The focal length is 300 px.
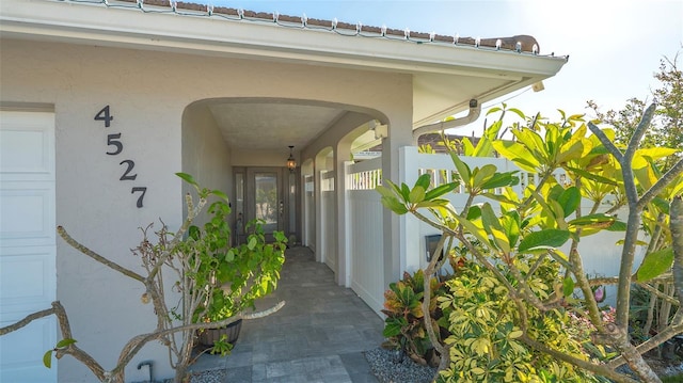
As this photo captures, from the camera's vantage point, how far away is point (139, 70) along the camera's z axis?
3006 millimetres

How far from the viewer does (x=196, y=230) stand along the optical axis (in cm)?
289

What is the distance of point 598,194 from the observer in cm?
187

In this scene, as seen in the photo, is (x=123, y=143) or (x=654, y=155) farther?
(x=123, y=143)

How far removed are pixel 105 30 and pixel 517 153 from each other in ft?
10.2

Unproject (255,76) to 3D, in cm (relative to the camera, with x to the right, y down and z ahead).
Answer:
(-97, -130, 337)

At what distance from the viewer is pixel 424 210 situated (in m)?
3.66

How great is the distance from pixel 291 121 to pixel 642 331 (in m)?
6.17

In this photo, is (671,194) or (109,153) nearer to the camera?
(671,194)

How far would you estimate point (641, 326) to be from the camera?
3832 mm

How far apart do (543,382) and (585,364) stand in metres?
0.25

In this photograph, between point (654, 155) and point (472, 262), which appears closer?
point (654, 155)

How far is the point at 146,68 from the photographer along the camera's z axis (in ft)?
9.92

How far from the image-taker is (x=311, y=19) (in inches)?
108

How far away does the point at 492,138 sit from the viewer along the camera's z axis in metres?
2.25

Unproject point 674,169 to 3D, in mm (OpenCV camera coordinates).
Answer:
(1134, -76, 1017)

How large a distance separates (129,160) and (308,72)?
6.98 feet

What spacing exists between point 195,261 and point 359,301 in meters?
3.18

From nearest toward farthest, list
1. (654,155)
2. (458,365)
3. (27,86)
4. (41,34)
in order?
(654,155) < (458,365) < (41,34) < (27,86)

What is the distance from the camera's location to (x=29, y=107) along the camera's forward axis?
2.84 metres

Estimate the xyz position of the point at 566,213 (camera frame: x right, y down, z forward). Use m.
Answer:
(1.02, 0.10, 1.35)

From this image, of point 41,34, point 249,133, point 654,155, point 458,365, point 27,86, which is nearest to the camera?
point 654,155

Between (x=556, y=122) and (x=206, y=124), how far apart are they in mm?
4702
